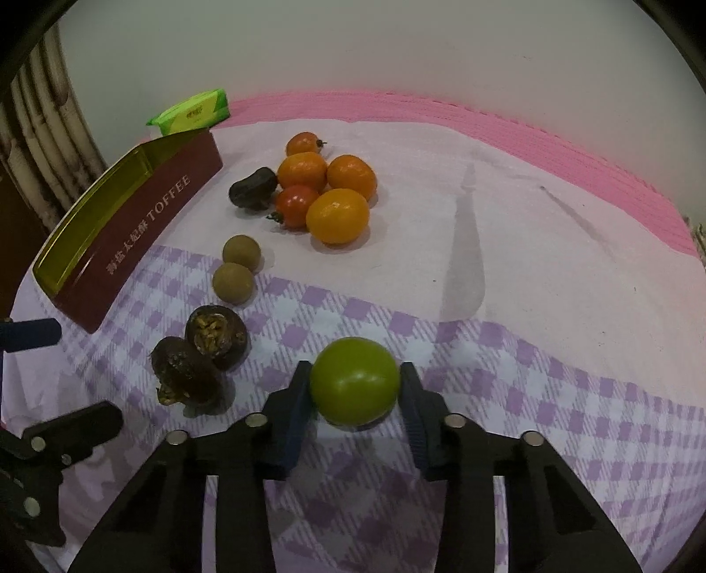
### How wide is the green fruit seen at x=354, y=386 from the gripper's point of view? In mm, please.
35 mm.

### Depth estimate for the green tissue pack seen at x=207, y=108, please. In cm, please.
32.9 cm.

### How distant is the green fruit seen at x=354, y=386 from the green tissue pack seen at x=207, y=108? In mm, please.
491 mm.

